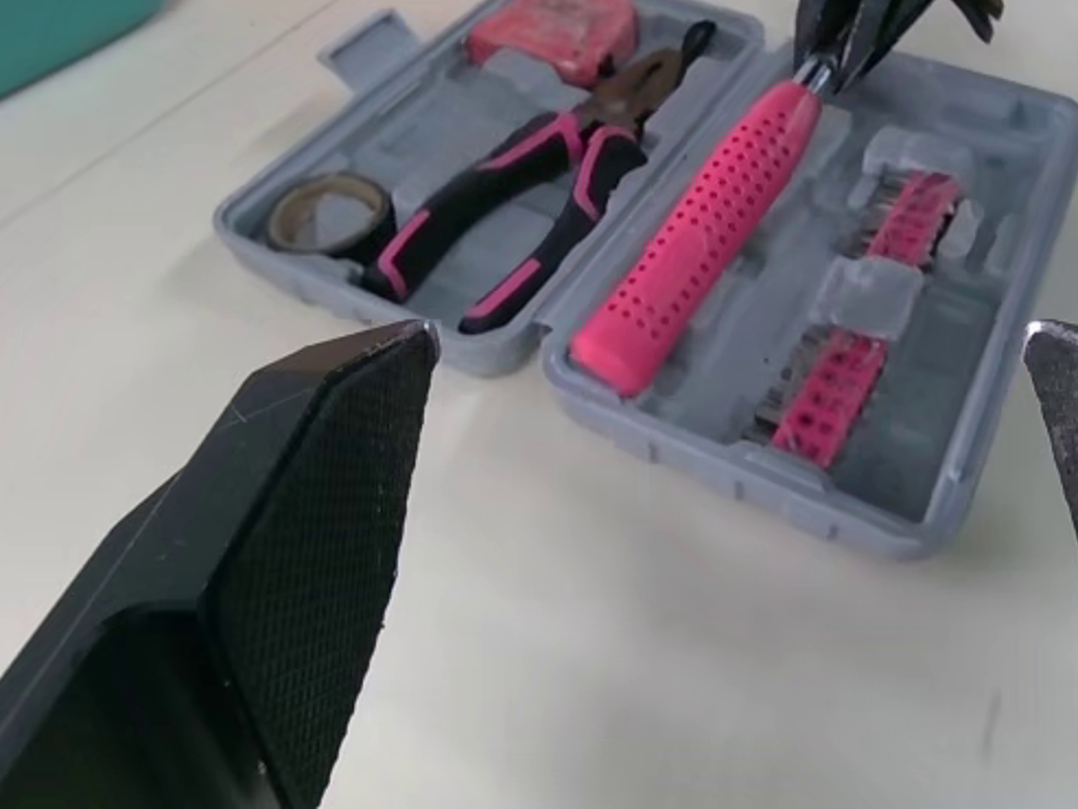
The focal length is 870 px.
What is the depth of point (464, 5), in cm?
41.1
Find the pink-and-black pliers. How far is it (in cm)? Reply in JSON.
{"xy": [525, 182], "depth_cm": 30.5}
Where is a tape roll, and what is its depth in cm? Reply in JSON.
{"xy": [313, 213], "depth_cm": 29.7}
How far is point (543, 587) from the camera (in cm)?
21.5
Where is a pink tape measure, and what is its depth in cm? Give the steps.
Location: (547, 27)
Edge pixels: (492, 13), (635, 45)
Size in the image = sqrt((635 - 492)^2 + (45 - 13)^2) = 147 px
Real size: about 6.3 cm
Distance = focal length * real size / size in the image = 870 * 6.3 / 147 = 37.3 cm
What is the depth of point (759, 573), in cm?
21.7
